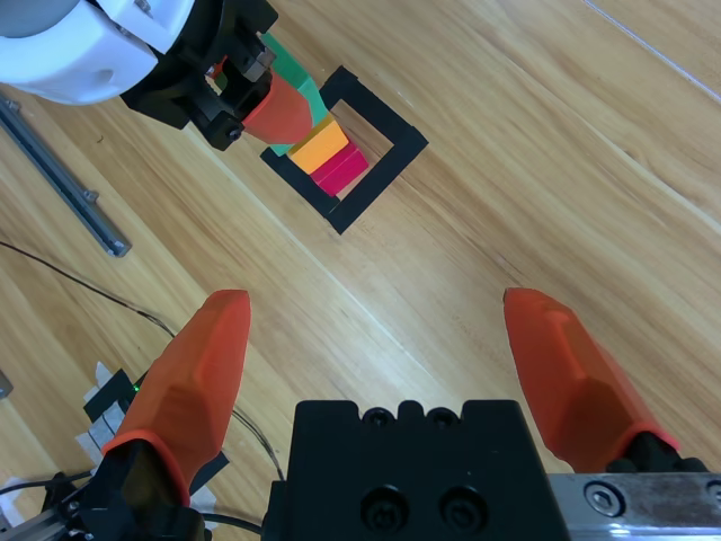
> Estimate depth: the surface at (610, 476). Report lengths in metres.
0.076 metres
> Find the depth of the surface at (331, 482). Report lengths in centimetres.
6.9 centimetres
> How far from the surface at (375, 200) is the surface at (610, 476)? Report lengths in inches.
11.8 inches
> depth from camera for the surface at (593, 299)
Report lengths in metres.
0.319 metres
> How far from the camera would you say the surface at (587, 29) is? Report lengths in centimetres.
32.8 centimetres
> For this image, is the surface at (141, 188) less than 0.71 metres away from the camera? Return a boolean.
True
